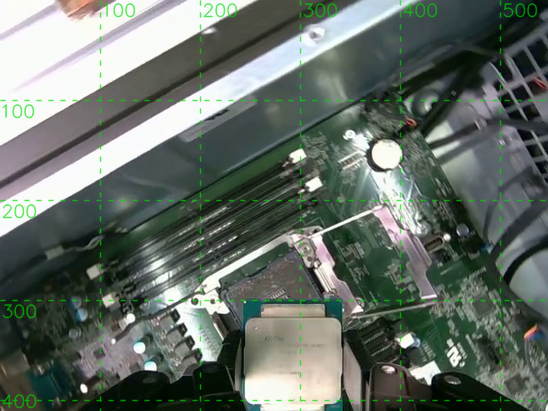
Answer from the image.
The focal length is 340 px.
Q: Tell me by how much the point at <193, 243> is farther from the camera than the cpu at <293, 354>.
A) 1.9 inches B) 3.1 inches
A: B
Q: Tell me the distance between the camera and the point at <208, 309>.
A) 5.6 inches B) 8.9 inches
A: B
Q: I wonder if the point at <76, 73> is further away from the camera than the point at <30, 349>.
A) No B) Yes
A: B
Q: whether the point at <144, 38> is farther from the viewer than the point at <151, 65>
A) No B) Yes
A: B
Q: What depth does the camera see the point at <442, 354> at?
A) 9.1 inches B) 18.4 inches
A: A
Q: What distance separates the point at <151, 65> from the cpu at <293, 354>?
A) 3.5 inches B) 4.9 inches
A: B
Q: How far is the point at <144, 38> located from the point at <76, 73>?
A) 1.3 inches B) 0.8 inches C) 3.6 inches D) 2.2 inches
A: D
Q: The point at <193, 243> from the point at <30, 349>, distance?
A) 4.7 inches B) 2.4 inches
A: A
